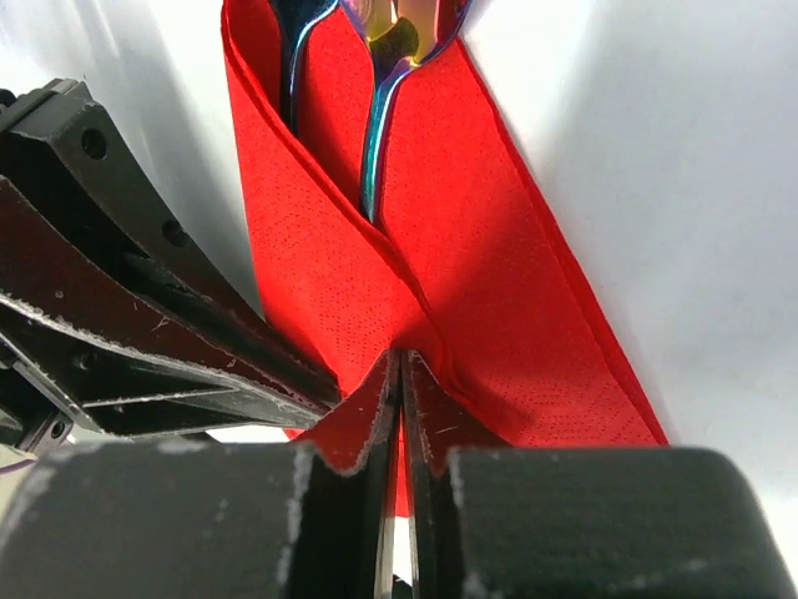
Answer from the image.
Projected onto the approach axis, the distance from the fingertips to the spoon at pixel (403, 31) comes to 1.1 cm.
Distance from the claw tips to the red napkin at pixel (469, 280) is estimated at 4.2 cm.
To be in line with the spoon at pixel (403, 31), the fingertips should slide 0.2 cm to the right.
